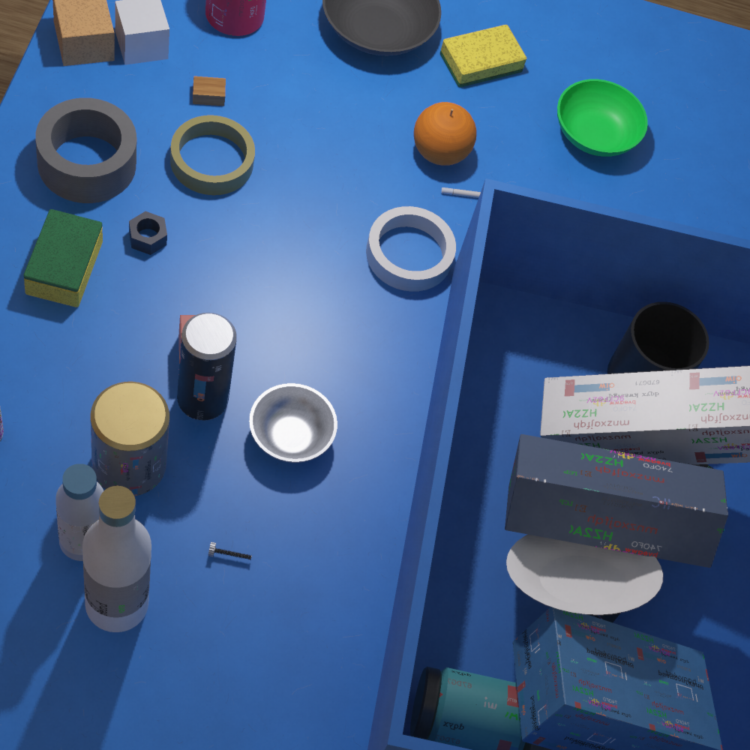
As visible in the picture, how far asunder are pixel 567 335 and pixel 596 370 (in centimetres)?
5.2

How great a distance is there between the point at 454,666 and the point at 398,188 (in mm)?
571

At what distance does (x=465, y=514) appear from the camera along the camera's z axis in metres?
1.557

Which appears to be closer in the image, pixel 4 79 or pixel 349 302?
pixel 349 302

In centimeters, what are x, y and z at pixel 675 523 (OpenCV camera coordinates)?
(27.8, 13.7, 140.8)

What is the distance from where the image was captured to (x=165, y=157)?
172.5cm

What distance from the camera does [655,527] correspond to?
1414 millimetres

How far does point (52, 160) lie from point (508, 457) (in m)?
0.583

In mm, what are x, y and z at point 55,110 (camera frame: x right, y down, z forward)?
(-351, -291, 1674)

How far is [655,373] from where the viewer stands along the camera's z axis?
151.4cm

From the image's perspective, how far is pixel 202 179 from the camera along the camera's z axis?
1.687m

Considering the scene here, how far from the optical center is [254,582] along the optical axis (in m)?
1.490

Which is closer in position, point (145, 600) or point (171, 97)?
point (145, 600)

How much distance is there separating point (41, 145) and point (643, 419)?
2.321 feet

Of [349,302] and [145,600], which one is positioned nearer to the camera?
[145,600]

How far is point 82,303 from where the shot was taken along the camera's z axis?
161.5cm

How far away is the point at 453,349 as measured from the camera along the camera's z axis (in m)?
1.483
